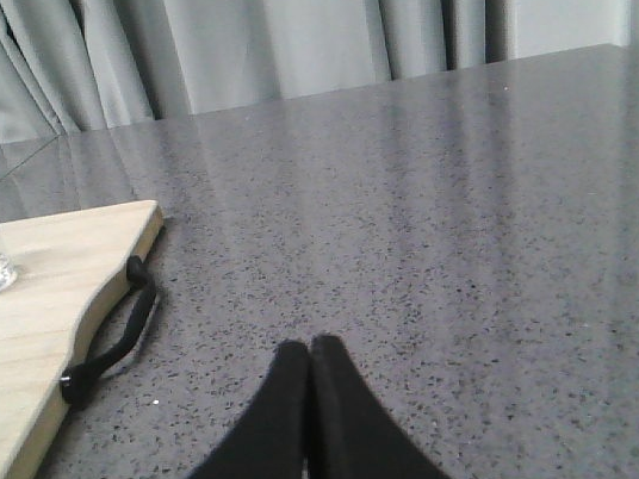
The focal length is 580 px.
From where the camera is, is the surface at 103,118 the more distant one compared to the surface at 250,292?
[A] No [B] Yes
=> [B]
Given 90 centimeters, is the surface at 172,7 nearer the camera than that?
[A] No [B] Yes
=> [B]
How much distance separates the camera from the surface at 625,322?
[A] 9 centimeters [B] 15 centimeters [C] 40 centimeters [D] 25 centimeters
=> [D]
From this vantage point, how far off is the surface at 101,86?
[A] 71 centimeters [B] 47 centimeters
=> [A]
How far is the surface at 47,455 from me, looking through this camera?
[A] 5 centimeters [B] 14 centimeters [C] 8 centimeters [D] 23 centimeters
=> [D]
